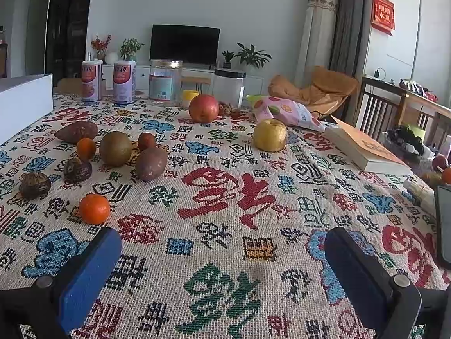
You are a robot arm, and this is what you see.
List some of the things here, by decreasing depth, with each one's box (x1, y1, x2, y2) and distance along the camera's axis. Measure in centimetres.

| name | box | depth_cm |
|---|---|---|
| clear plastic jar | [212, 69, 246, 115] | 60.8 |
| clear plastic jar | [149, 59, 182, 104] | 60.8 |
| pink snack bag | [247, 95, 325, 132] | 59.2 |
| red apple | [189, 94, 220, 123] | 51.3 |
| orange book | [325, 117, 410, 175] | 42.3 |
| yellow apple | [253, 119, 288, 152] | 42.1 |
| sweet potato | [54, 121, 98, 144] | 35.1 |

